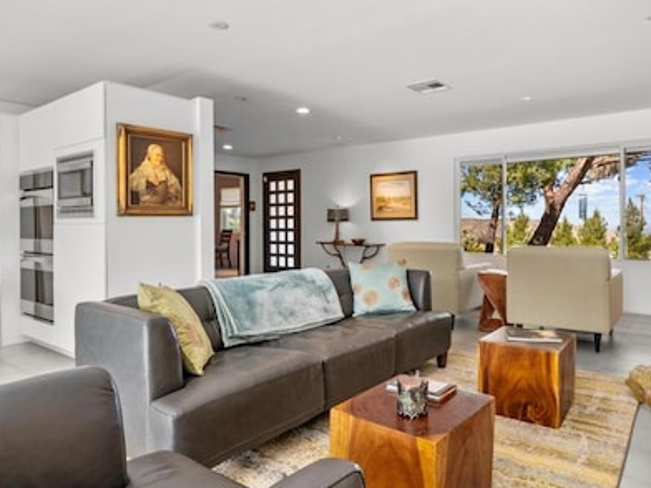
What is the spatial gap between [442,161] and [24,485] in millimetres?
6661

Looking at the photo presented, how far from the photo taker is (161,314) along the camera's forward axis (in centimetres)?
246

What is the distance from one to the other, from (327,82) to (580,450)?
3.88 metres

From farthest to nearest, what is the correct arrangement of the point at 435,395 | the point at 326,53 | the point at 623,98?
the point at 623,98 > the point at 326,53 > the point at 435,395

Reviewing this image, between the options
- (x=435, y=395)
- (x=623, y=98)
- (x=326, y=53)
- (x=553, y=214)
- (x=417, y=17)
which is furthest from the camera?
(x=553, y=214)

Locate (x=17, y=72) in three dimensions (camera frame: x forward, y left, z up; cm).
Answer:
(474, 270, 155)

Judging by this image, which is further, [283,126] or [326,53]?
[283,126]

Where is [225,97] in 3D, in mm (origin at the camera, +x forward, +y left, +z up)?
(5390, 1052, 1614)

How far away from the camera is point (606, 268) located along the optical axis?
371 cm

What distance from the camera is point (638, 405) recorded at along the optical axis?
2632 millimetres

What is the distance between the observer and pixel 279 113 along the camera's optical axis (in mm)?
6067

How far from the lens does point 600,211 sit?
5568 mm

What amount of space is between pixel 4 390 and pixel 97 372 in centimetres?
21

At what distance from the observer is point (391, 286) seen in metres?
3.74

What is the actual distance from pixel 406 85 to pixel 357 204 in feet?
12.2

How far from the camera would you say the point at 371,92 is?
502cm

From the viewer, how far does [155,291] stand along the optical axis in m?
2.59

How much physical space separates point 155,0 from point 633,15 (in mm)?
3150

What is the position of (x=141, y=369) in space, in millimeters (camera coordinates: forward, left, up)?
(2226, 770, -541)

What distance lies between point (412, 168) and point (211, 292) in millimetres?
5201

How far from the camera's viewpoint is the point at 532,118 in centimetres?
582

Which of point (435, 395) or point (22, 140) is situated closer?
point (435, 395)

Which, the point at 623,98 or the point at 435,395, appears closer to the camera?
the point at 435,395
